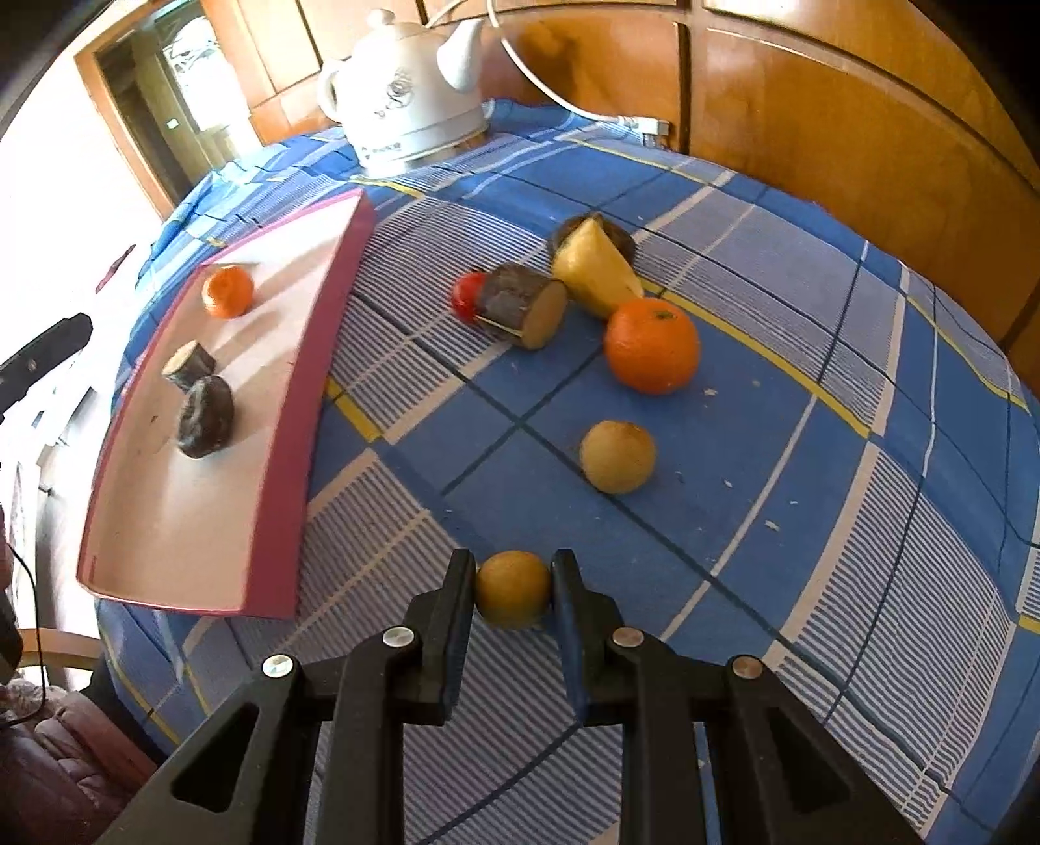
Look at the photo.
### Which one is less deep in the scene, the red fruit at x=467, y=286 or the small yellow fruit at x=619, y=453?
The small yellow fruit.

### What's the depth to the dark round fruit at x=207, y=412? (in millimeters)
157 millimeters.

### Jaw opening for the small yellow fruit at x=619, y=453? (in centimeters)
2.6 centimeters.

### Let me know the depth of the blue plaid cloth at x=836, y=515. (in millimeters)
122 millimeters.

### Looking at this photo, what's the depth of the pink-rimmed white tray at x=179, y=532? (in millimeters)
156 millimeters.

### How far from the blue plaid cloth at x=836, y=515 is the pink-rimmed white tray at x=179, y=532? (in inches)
12.3 inches.

